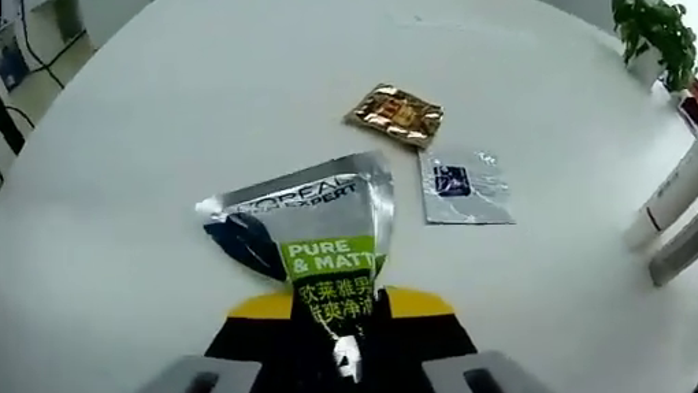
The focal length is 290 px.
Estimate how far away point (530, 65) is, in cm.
33.0
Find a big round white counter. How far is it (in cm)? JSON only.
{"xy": [143, 145], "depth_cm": 17.8}
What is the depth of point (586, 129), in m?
0.241
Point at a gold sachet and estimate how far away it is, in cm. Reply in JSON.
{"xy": [397, 114], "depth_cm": 21.6}
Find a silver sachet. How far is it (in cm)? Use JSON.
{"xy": [463, 189], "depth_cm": 17.3}
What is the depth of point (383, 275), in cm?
13.3
